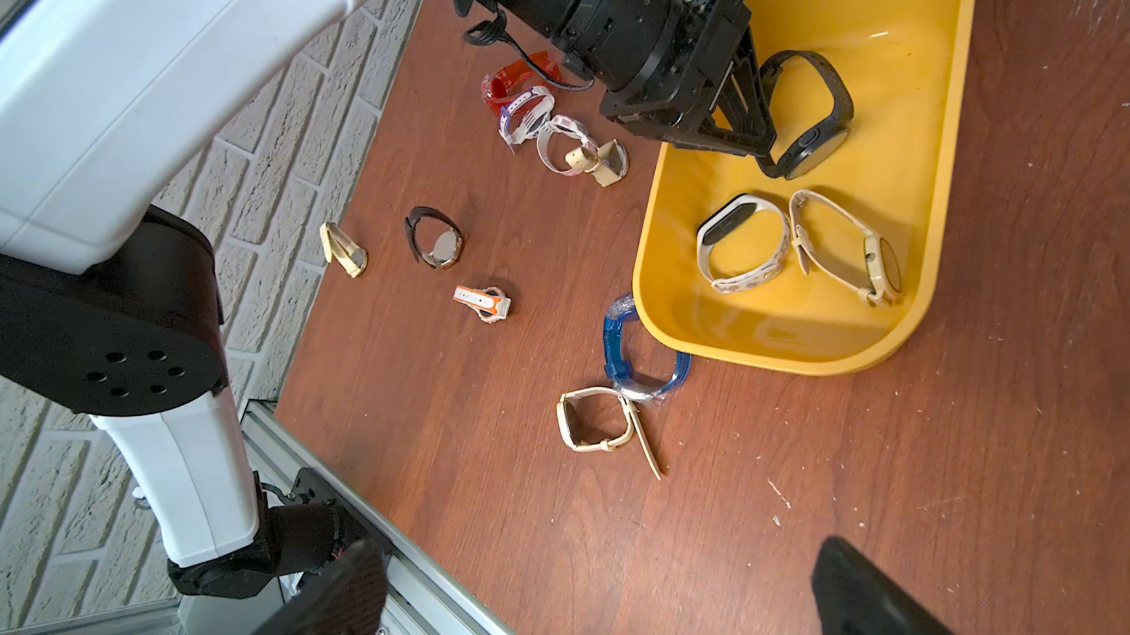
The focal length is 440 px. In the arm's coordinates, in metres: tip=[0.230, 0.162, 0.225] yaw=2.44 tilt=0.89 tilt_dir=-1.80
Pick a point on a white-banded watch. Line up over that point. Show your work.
White-banded watch: pixel (741, 242)
Spot straight below the gripper: (775, 503)
Gap right in the picture ≈ -0.005 m
Gap up in the picture ≈ 0.169 m
Picture right, in the arm's axes = (cos(yaw), sin(yaw)) = (cos(2.44), sin(2.44)) = (-0.764, 0.645)
Picture up, in the arm's axes = (-sin(yaw), cos(yaw)) = (-0.645, -0.764)
Move = gap right · picture right + gap up · picture up = -0.005 · (-0.764, 0.645) + 0.169 · (-0.645, -0.764) = (-0.105, -0.132) m
Target = tip + move = (0.230, 0.162) + (-0.105, -0.132) = (0.125, 0.030) m
Distance to move = √((-0.105)² + (-0.132)²) = 0.169 m
Lined up before moving (within 0.02 m)? 0.169 ≥ 0.02, so no
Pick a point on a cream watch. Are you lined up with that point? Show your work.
Cream watch: pixel (848, 252)
Spot straight below the gripper: (775, 503)
Gap right in the picture ≈ 0.061 m
Gap up in the picture ≈ 0.146 m
Picture right, in the arm's axes = (cos(yaw), sin(yaw)) = (cos(2.44), sin(2.44)) = (-0.764, 0.645)
Picture up, in the arm's axes = (-sin(yaw), cos(yaw)) = (-0.645, -0.764)
Move = gap right · picture right + gap up · picture up = 0.061 · (-0.764, 0.645) + 0.146 · (-0.645, -0.764) = (-0.141, -0.072) m
Target = tip + move = (0.230, 0.162) + (-0.141, -0.072) = (0.089, 0.090) m
Distance to move = √((-0.141)² + (-0.072)²) = 0.158 m
Lined up (within 0.02 m)? 0.158 ≥ 0.02, so no
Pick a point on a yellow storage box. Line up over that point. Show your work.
Yellow storage box: pixel (897, 105)
Spot straight below the gripper: (775, 503)
Gap right in the picture ≈ 0.103 m
Gap up in the picture ≈ 0.235 m
Picture right, in the arm's axes = (cos(yaw), sin(yaw)) = (cos(2.44), sin(2.44)) = (-0.764, 0.645)
Picture up, in the arm's axes = (-sin(yaw), cos(yaw)) = (-0.645, -0.764)
Move = gap right · picture right + gap up · picture up = 0.103 · (-0.764, 0.645) + 0.235 · (-0.645, -0.764) = (-0.230, -0.113) m
Target = tip + move = (0.230, 0.162) + (-0.230, -0.113) = (0.000, 0.049) m
Distance to move = √((-0.230)² + (-0.113)²) = 0.256 m
Lined up before moving (within 0.02 m)? 0.256 ≥ 0.02, so no
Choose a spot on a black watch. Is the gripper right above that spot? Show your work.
Black watch: pixel (808, 105)
Spot straight below the gripper: (775, 503)
Gap right in the picture ≈ 0.051 m
Gap up in the picture ≈ 0.258 m
Picture right, in the arm's axes = (cos(yaw), sin(yaw)) = (cos(2.44), sin(2.44)) = (-0.764, 0.645)
Picture up, in the arm's axes = (-sin(yaw), cos(yaw)) = (-0.645, -0.764)
Move = gap right · picture right + gap up · picture up = 0.051 · (-0.764, 0.645) + 0.258 · (-0.645, -0.764) = (-0.205, -0.164) m
Target = tip + move = (0.230, 0.162) + (-0.205, -0.164) = (0.025, -0.002) m
Distance to move = √((-0.205)² + (-0.164)²) = 0.263 m
Lined up (within 0.02 m)? 0.263 ≥ 0.02, so no
